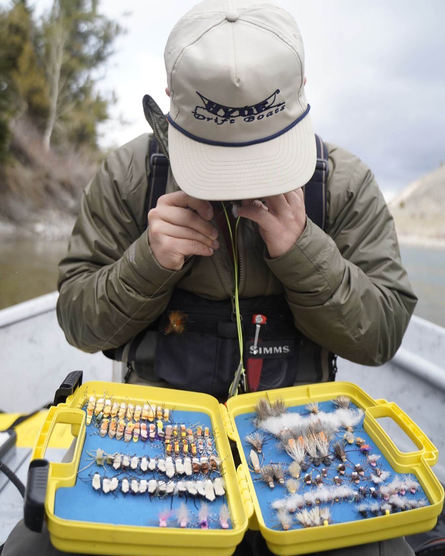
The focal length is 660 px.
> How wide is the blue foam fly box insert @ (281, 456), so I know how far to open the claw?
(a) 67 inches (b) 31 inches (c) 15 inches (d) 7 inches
(d) 7 inches
